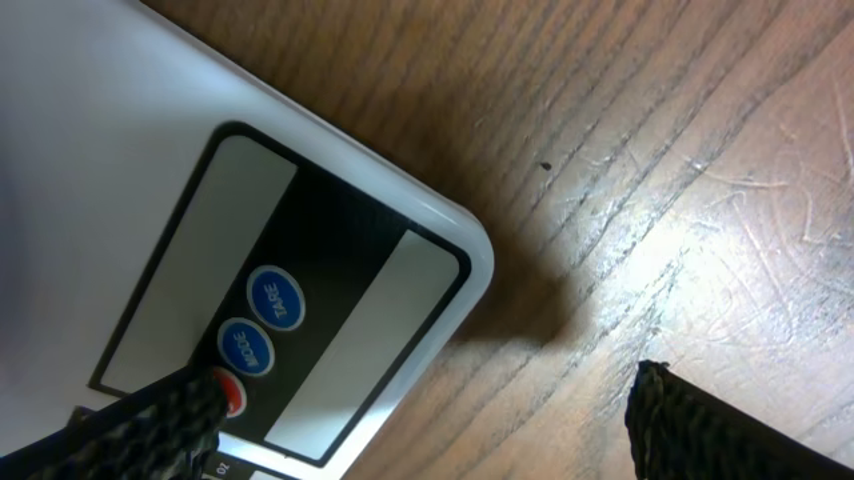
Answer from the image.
The sideways correction needed to align the end effector with the scale seen at 223,242 is 3.8 cm left.
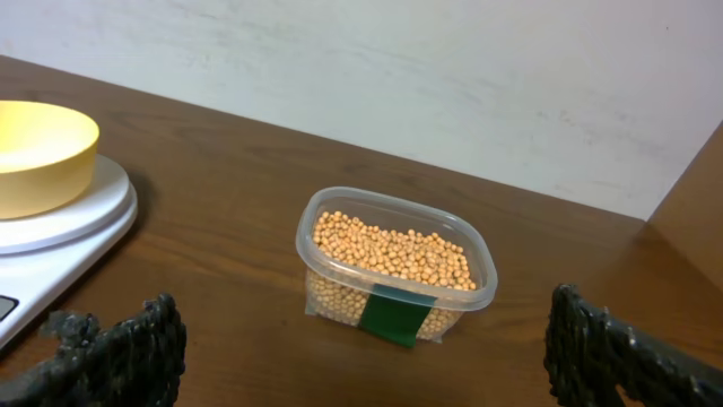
The sideways correction needed to align the end effector with the pale-yellow bowl seen at 49,133 is 26.6 cm left.
